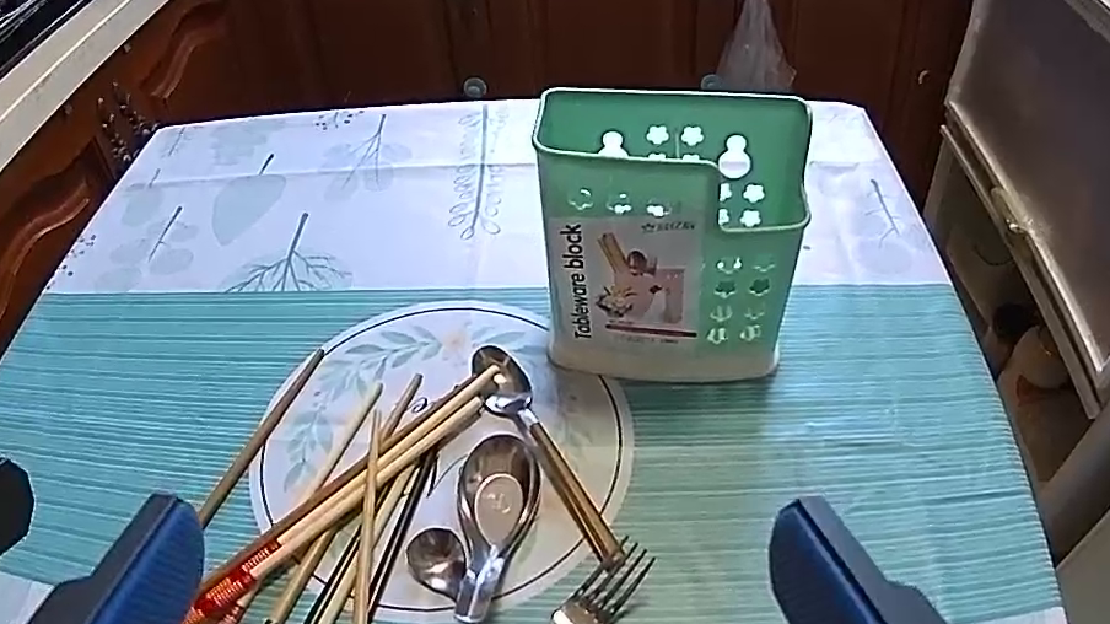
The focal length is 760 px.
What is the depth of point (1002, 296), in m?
1.04
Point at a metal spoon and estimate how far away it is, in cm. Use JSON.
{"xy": [437, 559], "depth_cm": 36.4}
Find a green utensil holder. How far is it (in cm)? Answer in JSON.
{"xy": [677, 209], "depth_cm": 35.7}
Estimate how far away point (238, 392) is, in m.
0.47
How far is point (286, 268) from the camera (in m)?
0.56
